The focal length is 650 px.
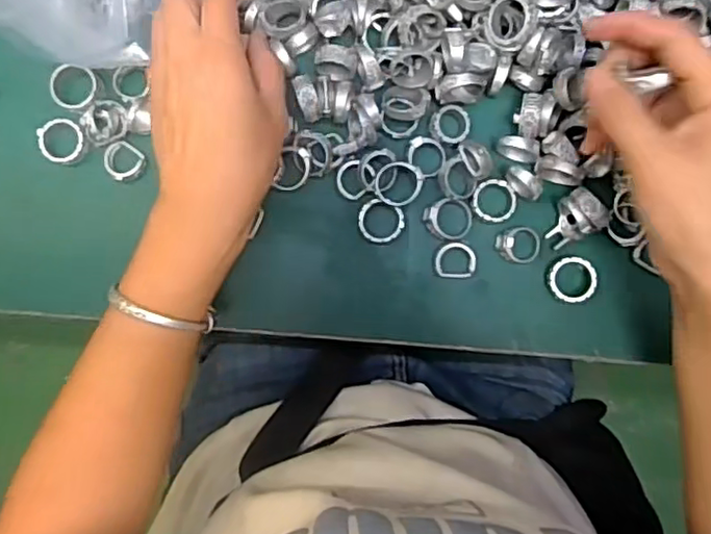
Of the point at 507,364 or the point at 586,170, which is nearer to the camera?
the point at 586,170

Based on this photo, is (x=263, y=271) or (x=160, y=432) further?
(x=263, y=271)

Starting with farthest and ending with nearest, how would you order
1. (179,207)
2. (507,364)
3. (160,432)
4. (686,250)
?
(507,364) → (160,432) → (179,207) → (686,250)

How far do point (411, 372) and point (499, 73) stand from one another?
0.24m

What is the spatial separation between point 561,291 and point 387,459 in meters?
0.14

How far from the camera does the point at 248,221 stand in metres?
0.32

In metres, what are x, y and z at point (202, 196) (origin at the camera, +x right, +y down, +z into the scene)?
(-0.074, -0.034, 0.311)

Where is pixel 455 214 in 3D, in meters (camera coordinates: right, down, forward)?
(0.060, -0.031, 0.392)

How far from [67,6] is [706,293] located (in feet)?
1.09

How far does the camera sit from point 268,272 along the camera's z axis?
39.5 centimetres

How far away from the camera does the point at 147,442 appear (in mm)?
341

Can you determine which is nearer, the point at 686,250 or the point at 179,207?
the point at 686,250

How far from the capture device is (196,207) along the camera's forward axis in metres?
0.31

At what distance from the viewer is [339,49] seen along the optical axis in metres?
0.37

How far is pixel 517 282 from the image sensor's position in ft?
1.29

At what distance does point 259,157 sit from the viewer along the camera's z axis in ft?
1.03

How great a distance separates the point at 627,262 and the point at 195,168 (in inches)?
9.84

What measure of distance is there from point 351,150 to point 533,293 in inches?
5.46

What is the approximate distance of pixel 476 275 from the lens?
1.284 ft

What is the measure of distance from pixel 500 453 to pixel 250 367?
20.1cm

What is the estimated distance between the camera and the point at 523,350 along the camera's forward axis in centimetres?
39.8

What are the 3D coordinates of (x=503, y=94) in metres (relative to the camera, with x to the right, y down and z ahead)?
(0.089, -0.104, 0.393)

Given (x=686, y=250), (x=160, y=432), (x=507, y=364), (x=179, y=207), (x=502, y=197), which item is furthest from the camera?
(x=507, y=364)
